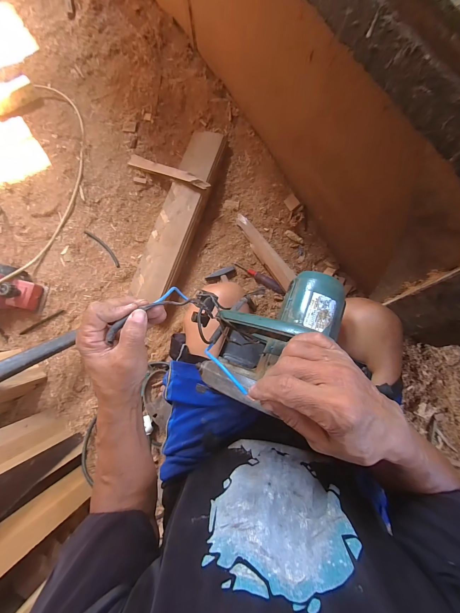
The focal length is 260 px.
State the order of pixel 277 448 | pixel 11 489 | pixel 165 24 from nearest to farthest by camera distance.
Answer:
pixel 277 448 < pixel 11 489 < pixel 165 24

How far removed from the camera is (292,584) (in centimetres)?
22.8

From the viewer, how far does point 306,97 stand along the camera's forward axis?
0.586 m

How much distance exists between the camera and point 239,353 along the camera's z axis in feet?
1.523

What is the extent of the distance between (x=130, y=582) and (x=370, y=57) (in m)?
0.580

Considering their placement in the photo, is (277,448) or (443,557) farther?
(277,448)

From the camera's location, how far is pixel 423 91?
0.265m

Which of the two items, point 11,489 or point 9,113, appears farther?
point 9,113

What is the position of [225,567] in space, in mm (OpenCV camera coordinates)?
(-4, 231, 232)

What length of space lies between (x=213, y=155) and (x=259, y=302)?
0.486 meters

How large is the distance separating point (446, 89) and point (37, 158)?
113.1 cm

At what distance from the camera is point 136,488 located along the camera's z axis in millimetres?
356

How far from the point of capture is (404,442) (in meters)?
0.249

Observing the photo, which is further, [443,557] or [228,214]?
[228,214]

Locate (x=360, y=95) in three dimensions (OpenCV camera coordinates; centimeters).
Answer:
(22.8, -36.9, 46.1)

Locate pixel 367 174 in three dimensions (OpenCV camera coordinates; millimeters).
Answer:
(282, -272, 540)

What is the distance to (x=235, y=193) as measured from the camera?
34.01 inches

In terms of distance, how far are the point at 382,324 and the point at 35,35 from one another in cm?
164.2

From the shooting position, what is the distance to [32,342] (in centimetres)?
76.7

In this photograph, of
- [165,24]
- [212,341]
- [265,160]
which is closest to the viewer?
[212,341]

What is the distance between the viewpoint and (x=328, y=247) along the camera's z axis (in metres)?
0.798

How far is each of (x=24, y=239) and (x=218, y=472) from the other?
91.0 centimetres

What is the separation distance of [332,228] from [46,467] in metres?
0.931
